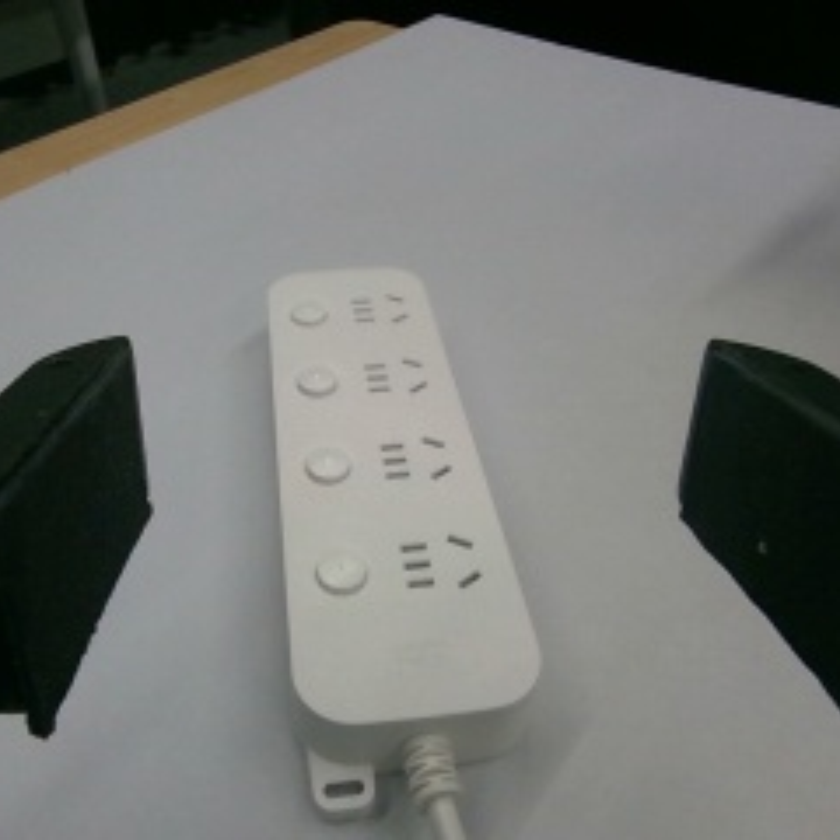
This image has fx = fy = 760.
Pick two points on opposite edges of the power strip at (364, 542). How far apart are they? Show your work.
True span ≈ 6.6 cm
Endpoints: (286, 547), (503, 534)
Span in the image = √((503 - 286)² + (547 - 534)²) = 217 px
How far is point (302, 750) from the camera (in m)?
0.216
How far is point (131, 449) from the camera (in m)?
0.104
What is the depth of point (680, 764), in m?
0.212
